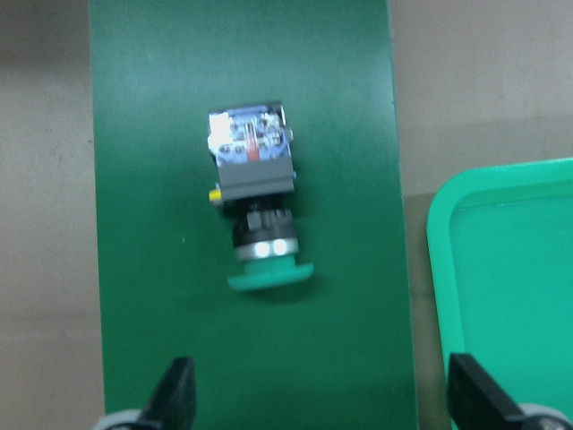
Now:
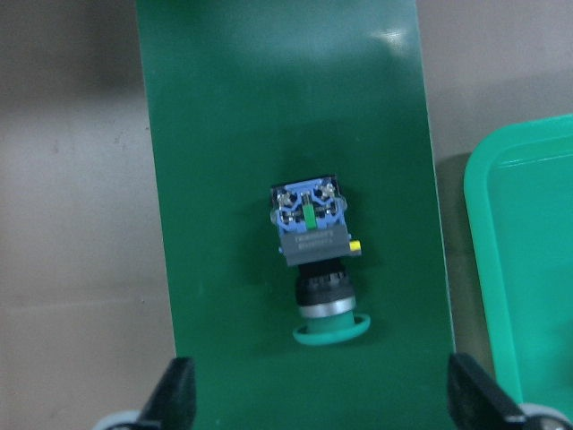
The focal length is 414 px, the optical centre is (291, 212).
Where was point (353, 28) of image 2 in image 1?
[328, 56]
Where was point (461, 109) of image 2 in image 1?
[424, 149]
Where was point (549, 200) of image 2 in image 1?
[504, 244]
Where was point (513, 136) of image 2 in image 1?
[476, 180]
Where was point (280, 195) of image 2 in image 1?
moved
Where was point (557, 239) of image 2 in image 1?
[511, 284]
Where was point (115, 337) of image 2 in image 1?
[32, 378]
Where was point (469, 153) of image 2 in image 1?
[432, 193]
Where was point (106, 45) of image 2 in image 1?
[51, 45]
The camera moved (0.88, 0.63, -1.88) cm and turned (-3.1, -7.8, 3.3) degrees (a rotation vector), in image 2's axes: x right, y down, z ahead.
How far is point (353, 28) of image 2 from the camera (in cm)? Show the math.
In image 1: (328, 56)
Lens distortion: small
Corrected for the turn = (328, 56) rotated by (3.1, 7.8, -3.3) degrees = (377, 23)
Disparity in x = 377 - 353 = 24 px
Pixels from centre = 377 - 291 = 86 px
Depth = (focal length * move right - pixels from centre * move ahead) / disparity = (414 * 0.88 - 86 * (-1.88)) / 24 = (364.32 - (-161.68)) / 24 = 526 / 24 = 21.9 cm
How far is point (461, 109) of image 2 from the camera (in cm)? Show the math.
In image 1: (424, 149)
Lens distortion: small
Corrected for the turn = (424, 149) rotated by (3.1, 7.8, -3.3) degrees = (486, 112)
Disparity in x = 486 - 461 = 25 px
Pixels from centre = 486 - 291 = 195 px
Depth = (focal length * move right - pixels from centre * move ahead) / disparity = (414 * 0.88 - 195 * (-1.88)) / 25 = (364.32 - (-366.6)) / 25 = 730.92 / 25 = 29.2 cm
